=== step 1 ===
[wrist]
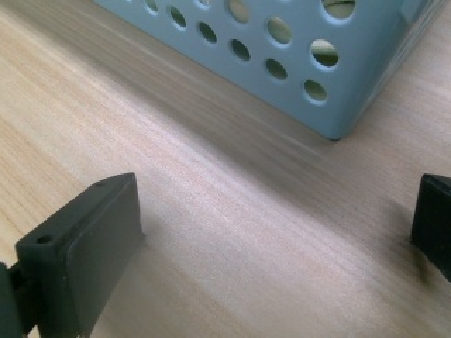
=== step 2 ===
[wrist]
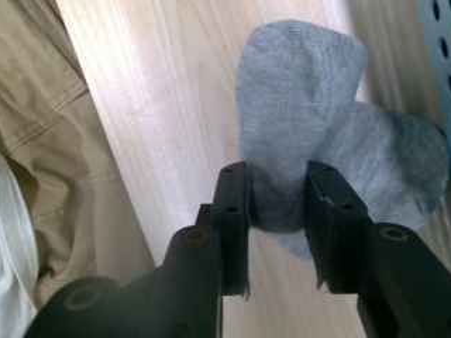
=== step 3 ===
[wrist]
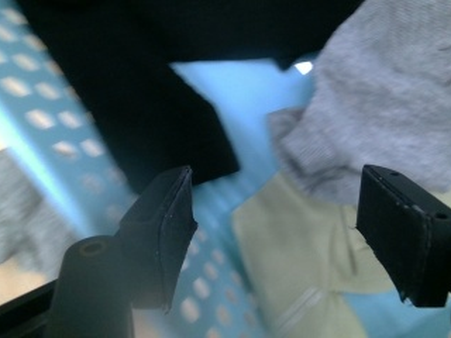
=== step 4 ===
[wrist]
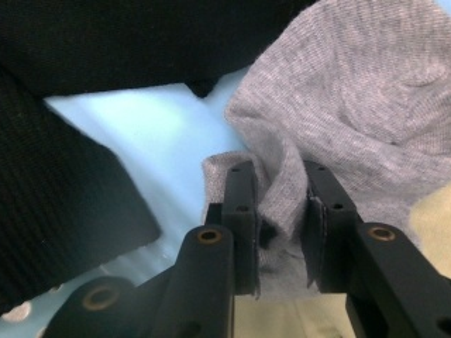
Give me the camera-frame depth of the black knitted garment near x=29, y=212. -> It's 114 millimeters away.
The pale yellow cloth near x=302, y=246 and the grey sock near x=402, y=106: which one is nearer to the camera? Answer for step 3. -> Should be the grey sock.
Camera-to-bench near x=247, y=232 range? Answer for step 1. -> Estimated at 99 millimeters.
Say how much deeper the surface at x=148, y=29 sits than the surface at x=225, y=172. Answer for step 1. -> It's 29 millimeters farther away.
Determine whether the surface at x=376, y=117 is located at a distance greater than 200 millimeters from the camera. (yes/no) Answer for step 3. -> No.
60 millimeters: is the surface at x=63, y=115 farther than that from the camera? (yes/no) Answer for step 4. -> Yes.
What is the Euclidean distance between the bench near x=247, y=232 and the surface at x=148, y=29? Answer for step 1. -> They're about 101 millimeters apart.
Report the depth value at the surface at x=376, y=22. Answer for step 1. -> I'd say 65 millimeters.
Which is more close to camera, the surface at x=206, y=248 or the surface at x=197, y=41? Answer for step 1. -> The surface at x=206, y=248 is closer to the camera.
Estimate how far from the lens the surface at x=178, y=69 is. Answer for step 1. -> It's 134 millimeters away.
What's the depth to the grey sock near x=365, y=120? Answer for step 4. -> Its depth is about 89 millimeters.
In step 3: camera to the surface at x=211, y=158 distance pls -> Approximately 168 millimeters.
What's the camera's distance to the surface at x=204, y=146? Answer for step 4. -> The camera is 123 millimeters from the surface at x=204, y=146.
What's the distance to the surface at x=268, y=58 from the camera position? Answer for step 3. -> That's 164 millimeters.
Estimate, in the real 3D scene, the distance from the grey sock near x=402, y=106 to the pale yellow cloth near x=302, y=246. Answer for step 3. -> The distance is about 87 millimeters.
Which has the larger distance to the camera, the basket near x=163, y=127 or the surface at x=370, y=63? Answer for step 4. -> The basket near x=163, y=127.
